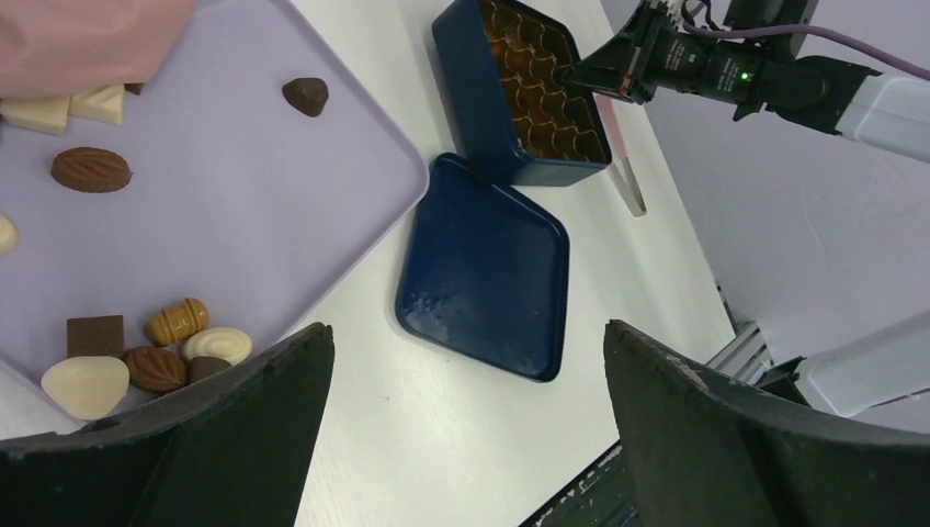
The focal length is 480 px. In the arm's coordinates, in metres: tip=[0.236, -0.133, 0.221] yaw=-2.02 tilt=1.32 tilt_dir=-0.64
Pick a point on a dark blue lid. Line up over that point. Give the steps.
Dark blue lid: at (483, 295)
Spot straight below the gripper: (278, 392)
Error right in the image ≈ 0.173 m
Error up in the image ≈ 0.099 m
Image right, in the arm's axes = (cos(yaw), sin(yaw)) = (cos(-2.02), sin(-2.02)) = (-0.434, -0.901)
Image up, in the arm's axes = (-sin(yaw), cos(yaw)) = (0.901, -0.434)
Move = error right · image right + error up · image up = 0.173 · (-0.434, -0.901) + 0.099 · (0.901, -0.434) = (0.014, -0.199) m
Goal = tip + move = (0.236, -0.133) + (0.014, -0.199) = (0.250, -0.332) m
Length of the move = √(0.014² + (-0.199)²) = 0.199 m
Lined up already (within 0.02 m)? 0.199 ≥ 0.02, so no
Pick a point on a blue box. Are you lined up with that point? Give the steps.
Blue box: at (511, 159)
Spot straight below the gripper: (278, 392)
Error right in the image ≈ 0.167 m
Error up in the image ≈ 0.216 m
Image right, in the arm's axes = (cos(yaw), sin(yaw)) = (cos(-2.02), sin(-2.02)) = (-0.434, -0.901)
Image up, in the arm's axes = (-sin(yaw), cos(yaw)) = (0.901, -0.434)
Move = error right · image right + error up · image up = 0.167 · (-0.434, -0.901) + 0.216 · (0.901, -0.434) = (0.122, -0.244) m
Goal = tip + move = (0.236, -0.133) + (0.122, -0.244) = (0.358, -0.377) m
Length of the move = √(0.122² + (-0.244)²) = 0.273 m
Lined up (within 0.02 m)? 0.273 ≥ 0.02, so no
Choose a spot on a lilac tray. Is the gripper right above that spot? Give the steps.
Lilac tray: at (269, 191)
Spot straight below the gripper: (278, 392)
Error right in the image ≈ -0.026 m
Error up in the image ≈ 0.139 m
Image right, in the arm's axes = (cos(yaw), sin(yaw)) = (cos(-2.02), sin(-2.02)) = (-0.434, -0.901)
Image up, in the arm's axes = (-sin(yaw), cos(yaw)) = (0.901, -0.434)
Move = error right · image right + error up · image up = -0.026 · (-0.434, -0.901) + 0.139 · (0.901, -0.434) = (0.137, -0.037) m
Goal = tip + move = (0.236, -0.133) + (0.137, -0.037) = (0.373, -0.170) m
Length of the move = √(0.137² + (-0.037)²) = 0.142 m
Lined up (within 0.02 m)? 0.142 ≥ 0.02, so no
